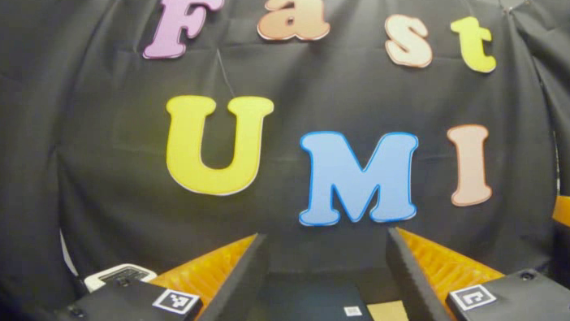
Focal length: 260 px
The camera sees the spot at pixel (184,120) at a depth of 29.4 inches.
Measured from the camera, the spot at pixel (473,22) is 28.4 inches away.
The photo places the spot at pixel (307,161) at a depth of 28.7 inches.
For the spot at pixel (120,59) versus the spot at pixel (533,172), the deeper object is the spot at pixel (120,59).
